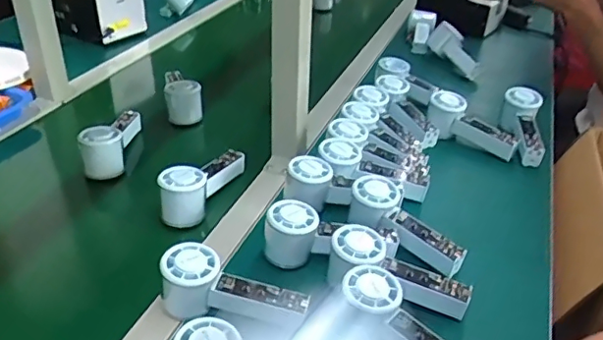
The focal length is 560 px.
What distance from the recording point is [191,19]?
1326 millimetres

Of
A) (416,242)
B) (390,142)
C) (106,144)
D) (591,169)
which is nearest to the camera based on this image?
(416,242)

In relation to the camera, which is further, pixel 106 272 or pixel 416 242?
pixel 106 272

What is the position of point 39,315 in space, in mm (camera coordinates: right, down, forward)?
(-531, 296, 1129)

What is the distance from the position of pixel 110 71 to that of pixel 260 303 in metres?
0.80

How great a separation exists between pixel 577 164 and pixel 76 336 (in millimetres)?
1057

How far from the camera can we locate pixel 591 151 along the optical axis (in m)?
1.00

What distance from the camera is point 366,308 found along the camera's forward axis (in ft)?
1.72

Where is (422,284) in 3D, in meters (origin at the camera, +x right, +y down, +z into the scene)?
(0.128, 0.121, 0.586)

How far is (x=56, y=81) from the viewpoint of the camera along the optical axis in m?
0.95

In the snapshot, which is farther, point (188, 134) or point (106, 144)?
point (188, 134)

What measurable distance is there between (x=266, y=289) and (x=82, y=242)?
26.62 inches

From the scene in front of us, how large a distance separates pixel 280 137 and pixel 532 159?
404 mm

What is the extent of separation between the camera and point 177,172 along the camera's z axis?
2.250ft

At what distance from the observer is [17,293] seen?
1.11m

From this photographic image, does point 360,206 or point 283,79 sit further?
point 283,79

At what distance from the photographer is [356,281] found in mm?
543

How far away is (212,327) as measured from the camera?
480 millimetres

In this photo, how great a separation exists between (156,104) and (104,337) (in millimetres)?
557

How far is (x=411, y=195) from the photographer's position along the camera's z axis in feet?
2.49

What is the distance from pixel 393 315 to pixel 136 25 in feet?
2.96

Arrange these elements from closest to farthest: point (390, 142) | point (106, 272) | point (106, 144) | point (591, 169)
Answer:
point (106, 144) → point (390, 142) → point (591, 169) → point (106, 272)

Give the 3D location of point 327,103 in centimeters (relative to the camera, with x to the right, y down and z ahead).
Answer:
(5.8, -14.8, 123.9)
